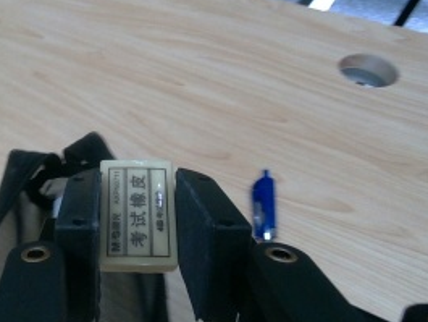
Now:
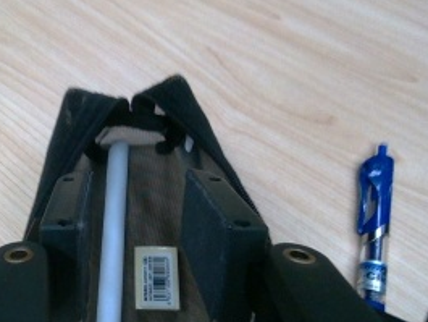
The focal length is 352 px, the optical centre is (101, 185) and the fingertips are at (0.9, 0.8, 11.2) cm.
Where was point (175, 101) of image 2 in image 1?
[93, 152]
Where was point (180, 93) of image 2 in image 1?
[97, 145]
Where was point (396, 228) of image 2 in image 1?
[283, 232]
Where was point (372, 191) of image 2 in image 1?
[262, 206]
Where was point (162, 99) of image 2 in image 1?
[83, 151]
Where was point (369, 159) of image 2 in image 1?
[257, 182]
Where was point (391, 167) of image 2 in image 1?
[272, 185]
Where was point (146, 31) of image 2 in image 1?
[80, 104]
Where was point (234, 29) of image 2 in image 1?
[149, 96]
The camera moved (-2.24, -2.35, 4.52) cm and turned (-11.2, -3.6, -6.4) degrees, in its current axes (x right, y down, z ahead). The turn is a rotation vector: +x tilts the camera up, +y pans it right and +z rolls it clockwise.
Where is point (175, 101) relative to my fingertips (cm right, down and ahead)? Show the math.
Same point in image 1: (93, 152)
Lens distortion: small
With the camera's turn undone = (93, 152) rotated by (11.2, 3.6, 6.4) degrees = (123, 81)
Disparity in x = 123 − 175 = -52 px
Pixels from centre = 123 − 101 = 22 px
Depth = (focal length × move right − pixels from centre × move ahead) / disparity = (352 × (-2.24) − 22 × 4.52) / (-52) = (-788.48 − 99.44) / (-52) = -887.92 / (-52) = 17.1 cm
Right of the camera = (x − centre x) × depth / focal length = (175 − 101) × 17.1 / 352 = 3.6 cm
Down from the camera = (y − centre y) × depth / focal length = (101 − 185) × 17.1 / 352 = -4.1 cm
From the fingertips = (right, down, depth) − fingertips = (3.6, -4.1, 17.1) − (0.9, 0.8, 11.2) = (2.7, -4.9, 5.9) cm
Between the fingers? no
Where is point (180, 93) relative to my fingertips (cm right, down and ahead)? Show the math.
Same point in image 1: (97, 145)
Lens distortion: small
With the camera's turn undone = (97, 145) rotated by (11.2, 3.6, 6.4) degrees = (128, 74)
Disparity in x = 128 − 180 = -52 px
Pixels from centre = 128 − 101 = 27 px
Depth = (focal length × move right − pixels from centre × move ahead) / disparity = (352 × (-2.24) − 27 × 4.52) / (-52) = (-788.48 − 122.04) / (-52) = -910.52 / (-52) = 17.5 cm
Right of the camera = (x − centre x) × depth / focal length = (180 − 101) × 17.5 / 352 = 3.9 cm
Down from the camera = (y − centre y) × depth / focal length = (93 − 185) × 17.5 / 352 = -4.6 cm
From the fingertips = (right, down, depth) − fingertips = (3.9, -4.6, 17.5) − (0.9, 0.8, 11.2) = (3.0, -5.4, 6.3) cm
Between the fingers? no
